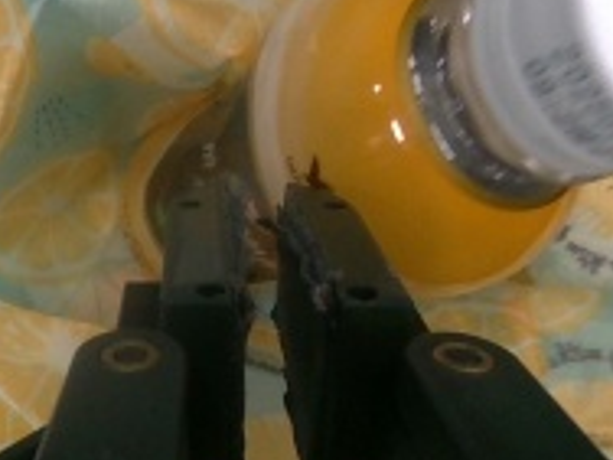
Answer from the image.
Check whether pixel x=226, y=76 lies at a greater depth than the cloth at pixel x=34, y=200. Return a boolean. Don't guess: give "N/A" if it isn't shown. False
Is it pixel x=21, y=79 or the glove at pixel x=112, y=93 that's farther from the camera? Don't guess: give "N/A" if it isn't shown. N/A
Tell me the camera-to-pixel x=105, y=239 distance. About 211 mm
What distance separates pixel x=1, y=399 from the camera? About 154 mm
